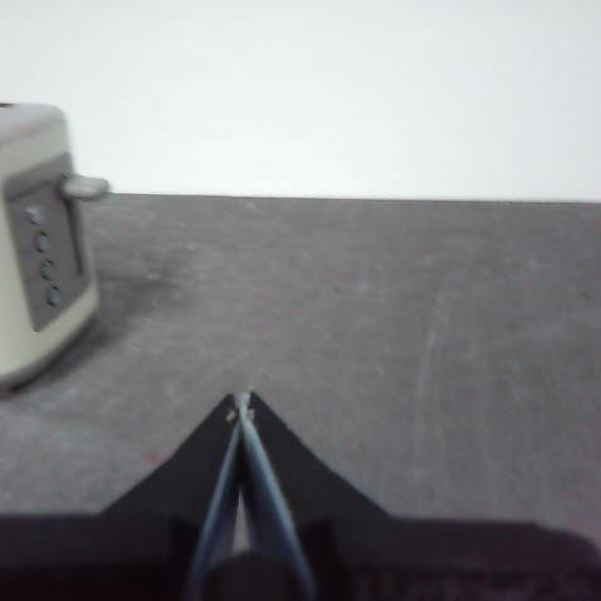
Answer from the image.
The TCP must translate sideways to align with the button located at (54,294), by 13.5 cm left.
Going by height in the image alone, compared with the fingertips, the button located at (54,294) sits higher.
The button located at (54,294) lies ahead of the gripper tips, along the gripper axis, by 27.5 cm.
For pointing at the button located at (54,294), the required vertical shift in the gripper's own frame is down.
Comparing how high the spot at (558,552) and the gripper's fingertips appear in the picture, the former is lower.
